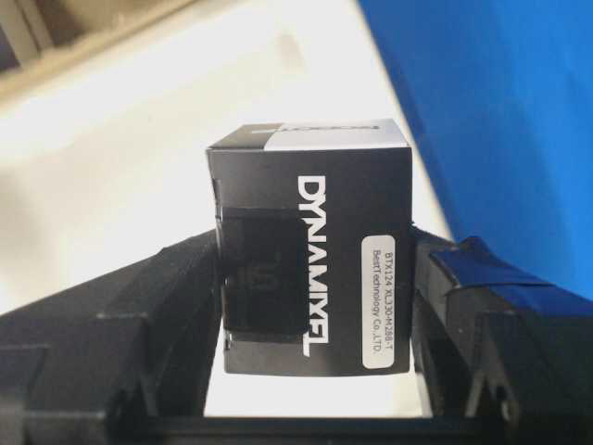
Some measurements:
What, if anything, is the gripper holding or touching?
A small black DYNAMIXEL box
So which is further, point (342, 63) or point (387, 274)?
Point (342, 63).
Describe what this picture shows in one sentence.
A small black box with white DYNAMIXEL lettering is held between the dark fingers of a gripper, above a blurry white surface.
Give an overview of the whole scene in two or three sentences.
A gripper with dark fingers holds a black box with white lettering and a white label in the middle of the view. Behind it is an out-of-focus white surface, with a bright blue area on the right and something tan at the upper left.
